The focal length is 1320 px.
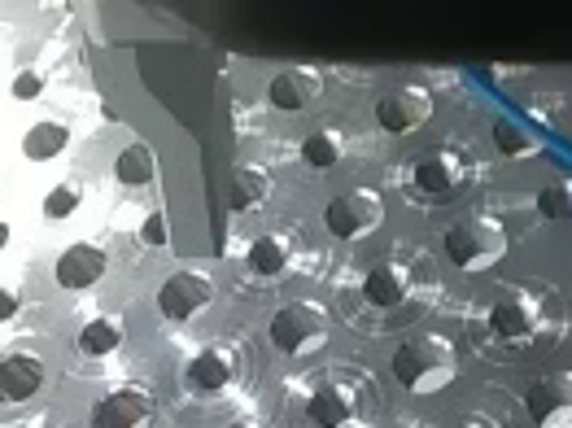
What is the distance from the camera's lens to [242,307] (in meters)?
0.20

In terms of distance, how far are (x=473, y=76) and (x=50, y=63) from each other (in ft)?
0.26

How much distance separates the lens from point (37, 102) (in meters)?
0.23

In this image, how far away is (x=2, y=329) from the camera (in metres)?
0.21

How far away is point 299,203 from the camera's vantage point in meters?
0.21

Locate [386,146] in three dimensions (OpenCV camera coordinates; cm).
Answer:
(1.6, -1.1, 20.6)

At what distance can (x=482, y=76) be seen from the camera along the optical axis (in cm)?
20.6

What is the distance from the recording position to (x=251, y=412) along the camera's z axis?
7.44 inches

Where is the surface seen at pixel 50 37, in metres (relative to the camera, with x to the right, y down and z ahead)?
(-0.043, -0.032, 0.243)

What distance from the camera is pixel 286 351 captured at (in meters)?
0.19

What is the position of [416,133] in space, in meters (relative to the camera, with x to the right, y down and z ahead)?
(0.020, -0.013, 0.205)

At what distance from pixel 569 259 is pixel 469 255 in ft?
0.05

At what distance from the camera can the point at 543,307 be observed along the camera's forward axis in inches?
7.20

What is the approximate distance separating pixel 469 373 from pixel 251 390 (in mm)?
32

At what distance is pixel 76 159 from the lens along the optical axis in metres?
0.23
